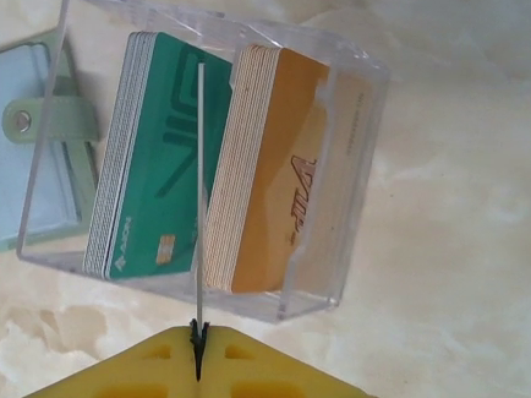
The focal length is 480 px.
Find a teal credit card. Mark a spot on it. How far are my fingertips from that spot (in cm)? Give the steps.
Where the fingertips would meet: pixel (200, 355), depth ≈ 9.3 cm
Teal credit card: pixel (154, 235), depth ≈ 17.3 cm
Ahead = object depth − fingertip depth = 17.3 − 9.3 = 8.0 cm
Right of the fingertips ≈ -1.6 cm
Down from the fingertips ≈ -1.3 cm
Straight-line distance = √(ahead² + right² + down²) = √(8.0² + (-1.6)² + (-1.3)²) = 8.3 cm
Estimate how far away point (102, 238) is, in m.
0.16
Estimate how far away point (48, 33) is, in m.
0.25
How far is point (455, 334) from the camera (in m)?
0.19
